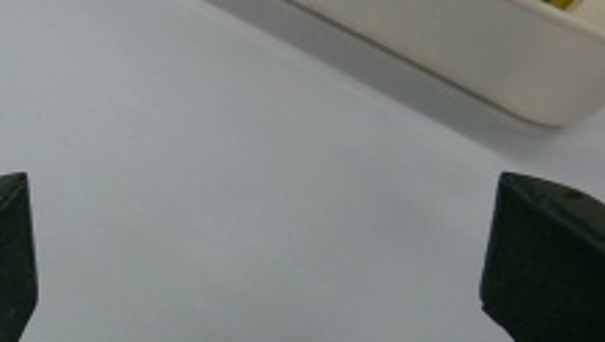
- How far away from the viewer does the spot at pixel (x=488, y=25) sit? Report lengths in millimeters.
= 197
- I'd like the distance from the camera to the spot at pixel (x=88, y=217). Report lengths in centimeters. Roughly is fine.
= 17
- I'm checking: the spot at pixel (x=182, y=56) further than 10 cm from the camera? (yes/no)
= yes
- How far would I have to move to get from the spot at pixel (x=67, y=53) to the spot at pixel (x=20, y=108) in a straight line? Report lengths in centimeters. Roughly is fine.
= 3
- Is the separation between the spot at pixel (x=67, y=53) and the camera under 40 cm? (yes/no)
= yes
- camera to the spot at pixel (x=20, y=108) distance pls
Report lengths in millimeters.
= 184
